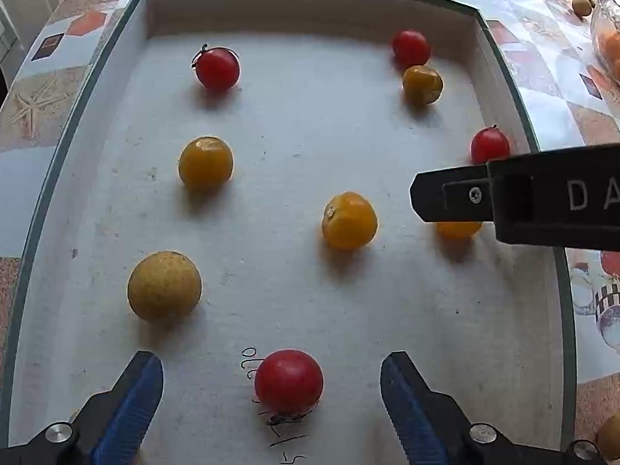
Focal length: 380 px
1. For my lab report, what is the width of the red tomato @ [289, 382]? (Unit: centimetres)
Approximately 2.3 centimetres.
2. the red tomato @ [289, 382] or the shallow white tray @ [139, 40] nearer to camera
The red tomato.
